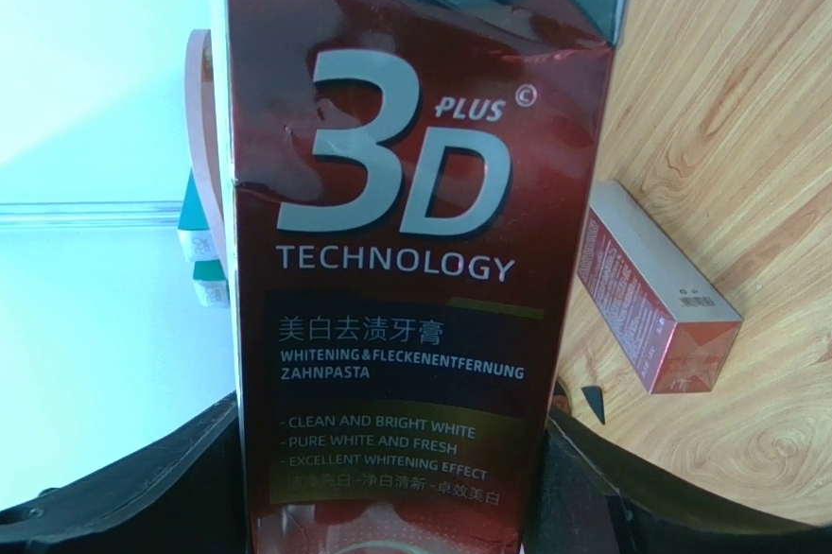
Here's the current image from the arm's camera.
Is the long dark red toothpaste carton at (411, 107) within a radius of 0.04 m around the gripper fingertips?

No.

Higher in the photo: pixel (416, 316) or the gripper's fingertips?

Pixel (416, 316).

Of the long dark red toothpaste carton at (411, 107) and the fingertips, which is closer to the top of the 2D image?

The long dark red toothpaste carton at (411, 107).

